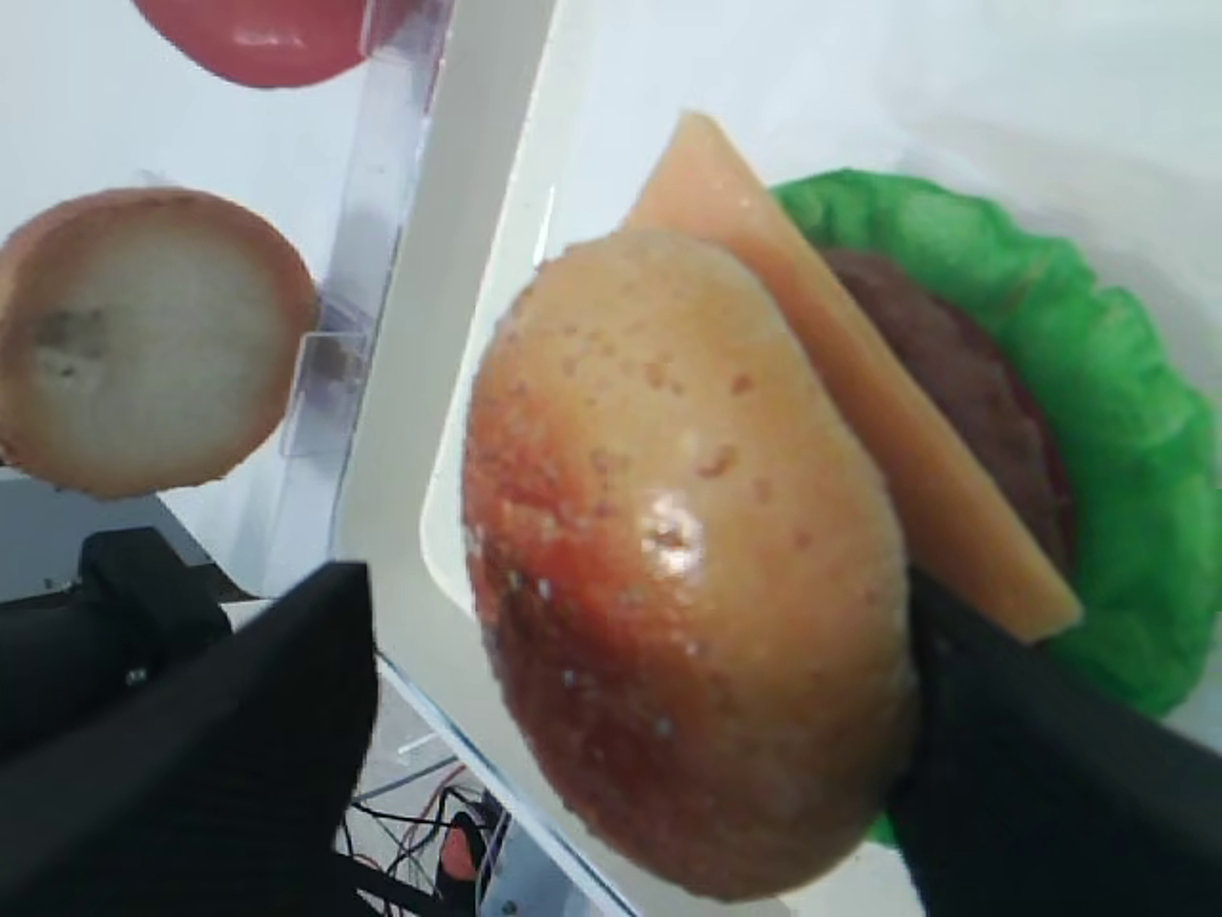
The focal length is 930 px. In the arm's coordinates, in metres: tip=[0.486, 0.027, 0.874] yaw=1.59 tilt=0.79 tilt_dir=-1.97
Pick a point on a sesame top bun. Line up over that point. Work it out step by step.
Sesame top bun: at (669, 553)
Where the gripper would land: (613, 620)
Error right in the picture ≈ 0.024 m
Error up in the picture ≈ 0.016 m
Picture right, in the arm's axes = (cos(yaw), sin(yaw)) = (cos(1.59), sin(1.59)) = (-0.019, 1.000)
Picture up, in the arm's axes = (-sin(yaw), cos(yaw)) = (-1.000, -0.019)
Move = error right * picture right + error up * picture up = 0.024 * (-0.019, 1.000) + 0.016 * (-1.000, -0.019) = (-0.016, 0.024) m
New position = tip + move = (0.486, 0.027) + (-0.016, 0.024) = (0.470, 0.051) m
Distance to move = sqrt((-0.016)^2 + 0.024^2) = 0.029 m
Lined up before the move (within 0.02 m)? 0.029 >= 0.02, so no
